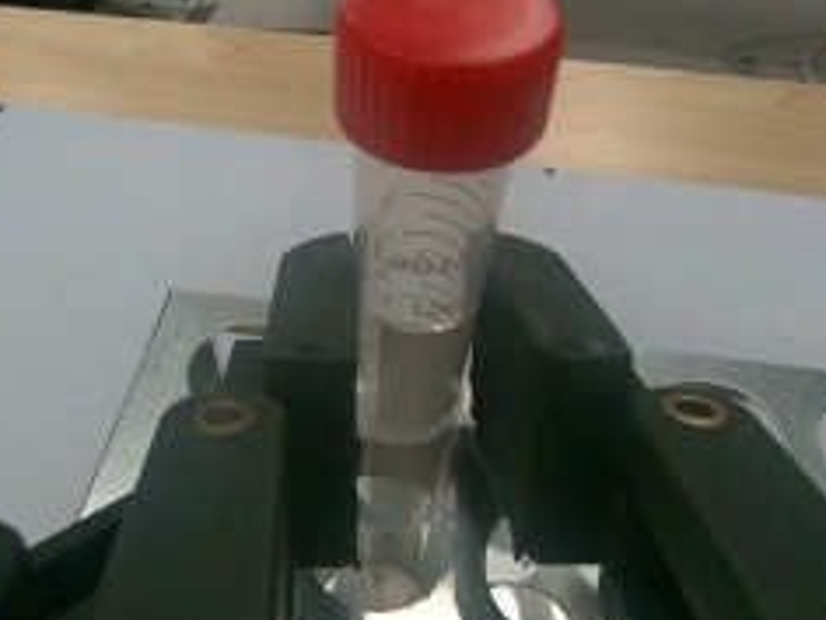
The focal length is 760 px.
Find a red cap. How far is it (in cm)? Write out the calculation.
Pixel: (449, 22)
Endpoints: (337, 64), (554, 64)
Span in the image = 554 − 337 = 217 px
True span ≈ 1.7 cm
Distance = focal length × true span / span in the image = 760 × 1.7 / 217 = 6.0 cm
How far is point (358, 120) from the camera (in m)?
0.064
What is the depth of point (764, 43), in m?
1.552
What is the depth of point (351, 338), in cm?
7.7
